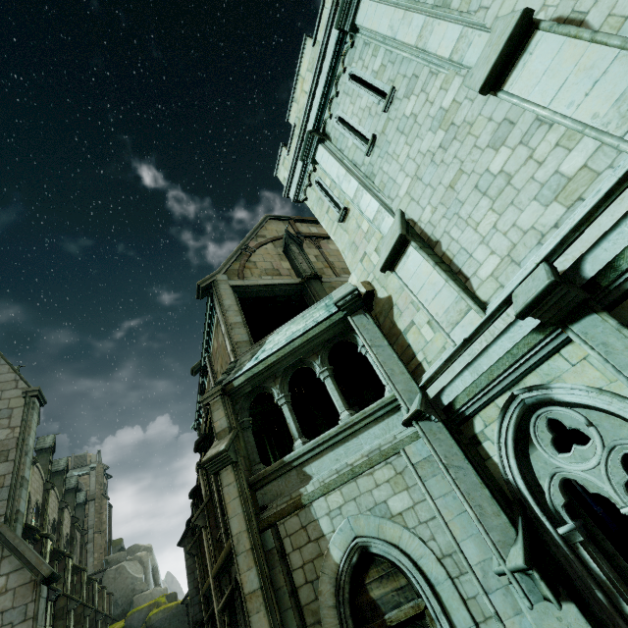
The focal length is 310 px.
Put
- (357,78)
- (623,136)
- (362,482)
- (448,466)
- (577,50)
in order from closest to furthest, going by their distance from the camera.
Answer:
(623,136) < (577,50) < (448,466) < (362,482) < (357,78)

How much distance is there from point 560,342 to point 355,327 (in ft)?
13.2

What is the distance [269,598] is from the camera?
6.07 meters

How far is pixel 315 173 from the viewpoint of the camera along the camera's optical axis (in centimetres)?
1082

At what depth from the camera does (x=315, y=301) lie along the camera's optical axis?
1398 cm

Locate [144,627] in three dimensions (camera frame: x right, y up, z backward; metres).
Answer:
(-18.09, -33.51, -33.56)

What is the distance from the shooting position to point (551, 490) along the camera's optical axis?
5.03 metres

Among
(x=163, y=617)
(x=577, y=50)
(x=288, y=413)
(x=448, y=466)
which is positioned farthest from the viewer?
(x=163, y=617)

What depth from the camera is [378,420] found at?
711 cm

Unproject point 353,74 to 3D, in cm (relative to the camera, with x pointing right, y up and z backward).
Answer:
(111, 668, -874)

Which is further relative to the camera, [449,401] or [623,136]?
[449,401]

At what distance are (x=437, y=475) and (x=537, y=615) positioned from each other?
2.10 metres

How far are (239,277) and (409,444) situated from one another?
1020 centimetres

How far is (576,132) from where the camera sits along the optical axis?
165 inches

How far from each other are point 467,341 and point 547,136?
10.6ft

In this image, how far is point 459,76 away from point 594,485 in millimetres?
7116

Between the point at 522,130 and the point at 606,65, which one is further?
the point at 522,130

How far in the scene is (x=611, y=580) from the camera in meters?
4.43

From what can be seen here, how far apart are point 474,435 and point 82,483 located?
2392 inches

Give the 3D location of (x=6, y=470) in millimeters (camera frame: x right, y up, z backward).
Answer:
(-10432, -5308, -10648)

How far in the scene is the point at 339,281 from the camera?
15781 mm

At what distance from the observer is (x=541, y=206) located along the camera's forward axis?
15.0 feet
